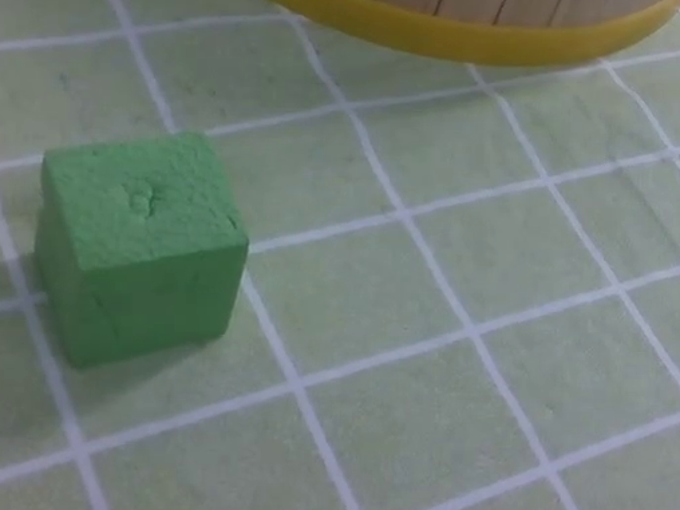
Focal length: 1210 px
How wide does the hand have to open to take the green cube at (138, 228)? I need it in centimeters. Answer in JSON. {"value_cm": 4.6}
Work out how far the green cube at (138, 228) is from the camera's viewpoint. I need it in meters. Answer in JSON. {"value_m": 0.248}
